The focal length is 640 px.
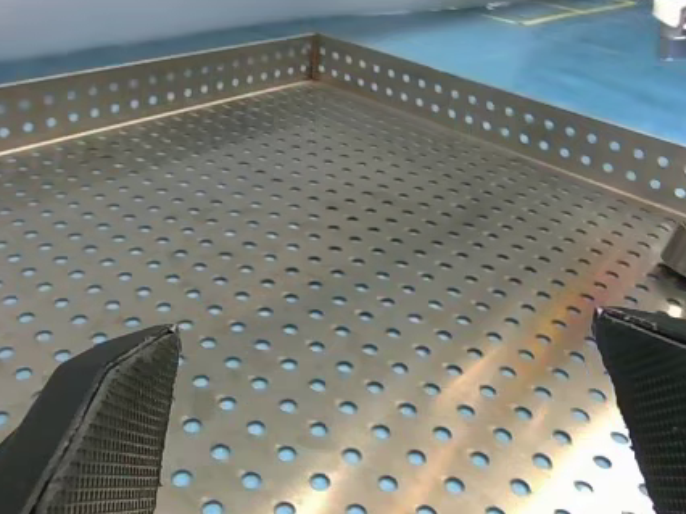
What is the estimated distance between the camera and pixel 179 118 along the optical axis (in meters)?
0.464

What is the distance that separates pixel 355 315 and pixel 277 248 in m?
0.064

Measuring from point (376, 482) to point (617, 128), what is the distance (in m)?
0.305

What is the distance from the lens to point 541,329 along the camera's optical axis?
0.927 ft

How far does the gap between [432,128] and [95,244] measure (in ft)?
0.913

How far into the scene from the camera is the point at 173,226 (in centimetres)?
33.0

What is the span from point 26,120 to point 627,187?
1.264 ft

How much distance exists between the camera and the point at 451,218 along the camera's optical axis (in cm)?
36.6

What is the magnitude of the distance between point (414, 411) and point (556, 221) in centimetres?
18.9

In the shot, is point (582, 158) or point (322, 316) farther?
point (582, 158)

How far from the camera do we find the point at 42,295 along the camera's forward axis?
0.270m

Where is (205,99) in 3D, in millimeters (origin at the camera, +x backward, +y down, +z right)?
(-492, -123, -107)

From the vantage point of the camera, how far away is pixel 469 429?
0.744ft

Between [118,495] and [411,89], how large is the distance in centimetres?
46.7

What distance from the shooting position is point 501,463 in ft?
0.705

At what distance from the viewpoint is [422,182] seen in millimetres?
404

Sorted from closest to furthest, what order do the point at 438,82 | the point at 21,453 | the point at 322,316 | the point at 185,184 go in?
1. the point at 21,453
2. the point at 322,316
3. the point at 185,184
4. the point at 438,82

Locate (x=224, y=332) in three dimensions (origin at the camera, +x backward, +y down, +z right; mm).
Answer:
(-261, 31, -48)

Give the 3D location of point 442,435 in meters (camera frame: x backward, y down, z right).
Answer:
(-0.226, 0.063, 0.035)

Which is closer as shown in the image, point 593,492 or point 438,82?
point 593,492

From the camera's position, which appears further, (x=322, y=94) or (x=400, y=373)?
(x=322, y=94)

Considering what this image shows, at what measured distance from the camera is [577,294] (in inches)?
12.22

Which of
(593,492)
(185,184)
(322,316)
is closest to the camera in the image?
(593,492)
